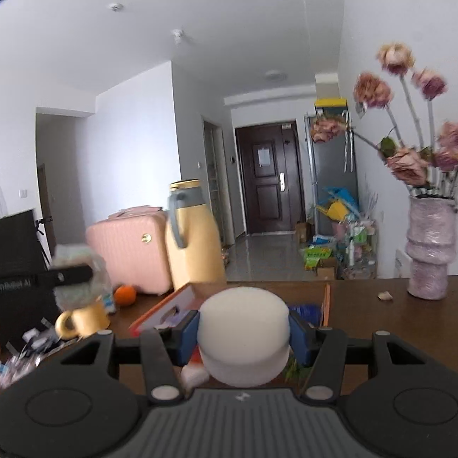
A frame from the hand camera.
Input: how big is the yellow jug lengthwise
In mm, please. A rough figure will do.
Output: It's 249 mm long.
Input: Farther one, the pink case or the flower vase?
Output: The pink case is the farther one.
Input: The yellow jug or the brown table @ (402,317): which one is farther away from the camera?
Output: My answer is the yellow jug.
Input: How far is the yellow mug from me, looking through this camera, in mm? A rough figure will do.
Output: Close to 512 mm.
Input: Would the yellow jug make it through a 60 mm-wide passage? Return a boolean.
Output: false
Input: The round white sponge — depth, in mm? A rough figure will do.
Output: The depth is 122 mm.
